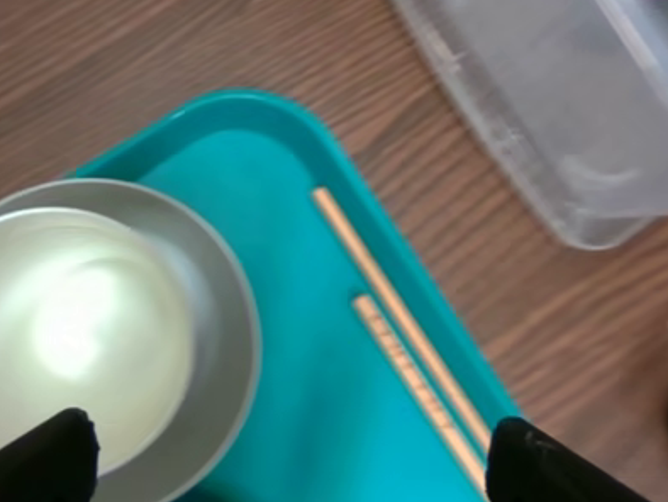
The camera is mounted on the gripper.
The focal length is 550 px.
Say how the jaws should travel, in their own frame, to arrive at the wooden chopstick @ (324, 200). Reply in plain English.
Measured from the fingertips in the gripper frame, the wooden chopstick @ (324, 200) lies 1.4 cm right, 2.1 cm down and 16.4 cm forward.
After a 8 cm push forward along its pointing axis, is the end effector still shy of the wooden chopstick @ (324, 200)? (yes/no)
Yes.
